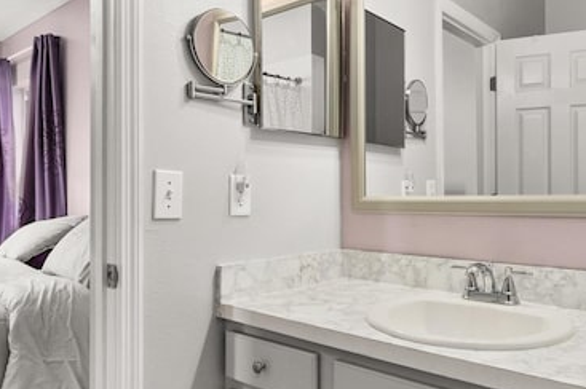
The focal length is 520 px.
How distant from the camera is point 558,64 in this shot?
126cm

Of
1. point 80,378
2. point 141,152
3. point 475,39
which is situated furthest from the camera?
point 80,378

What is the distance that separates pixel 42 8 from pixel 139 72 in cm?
315

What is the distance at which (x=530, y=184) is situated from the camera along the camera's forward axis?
131cm

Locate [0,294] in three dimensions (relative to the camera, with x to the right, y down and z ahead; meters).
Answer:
(-1.11, 0.39, 2.08)

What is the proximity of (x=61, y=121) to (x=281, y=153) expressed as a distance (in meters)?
2.64

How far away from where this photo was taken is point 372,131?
1.64 meters

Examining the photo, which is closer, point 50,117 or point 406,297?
point 406,297

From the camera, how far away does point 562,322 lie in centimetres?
104

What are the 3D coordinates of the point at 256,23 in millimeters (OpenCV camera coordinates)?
(-96, -469, 1447)

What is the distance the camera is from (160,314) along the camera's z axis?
1246mm

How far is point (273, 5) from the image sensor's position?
4.87 ft

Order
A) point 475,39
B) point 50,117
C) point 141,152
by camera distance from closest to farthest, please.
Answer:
point 141,152, point 475,39, point 50,117

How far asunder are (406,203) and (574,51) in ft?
2.00

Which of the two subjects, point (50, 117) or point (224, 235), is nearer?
point (224, 235)

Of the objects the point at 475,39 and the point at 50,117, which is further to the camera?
the point at 50,117

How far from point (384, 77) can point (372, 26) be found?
17cm

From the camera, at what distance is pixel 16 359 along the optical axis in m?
1.89

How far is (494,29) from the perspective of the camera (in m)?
1.39

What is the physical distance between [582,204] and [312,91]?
83 centimetres

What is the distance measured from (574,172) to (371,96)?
663 mm

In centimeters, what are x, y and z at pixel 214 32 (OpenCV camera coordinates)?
(-19, -41, 134)

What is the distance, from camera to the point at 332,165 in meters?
1.70
